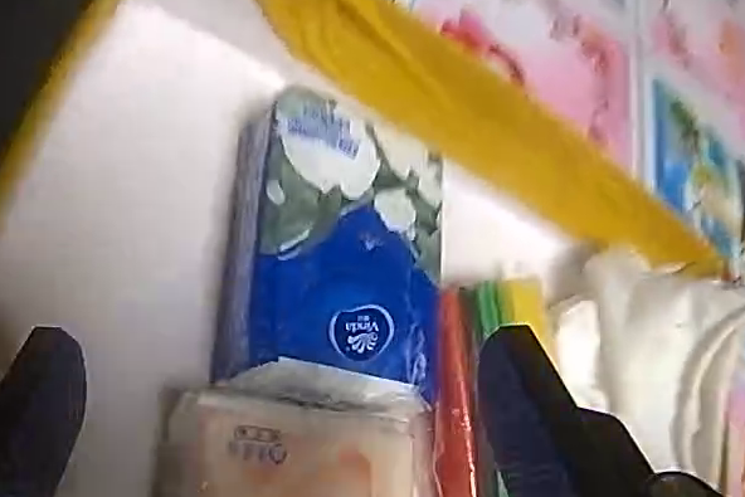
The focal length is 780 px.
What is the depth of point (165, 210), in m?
0.18
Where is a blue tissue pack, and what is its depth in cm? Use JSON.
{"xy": [329, 300], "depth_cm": 17.2}
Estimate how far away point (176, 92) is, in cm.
20.0
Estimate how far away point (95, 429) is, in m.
0.15
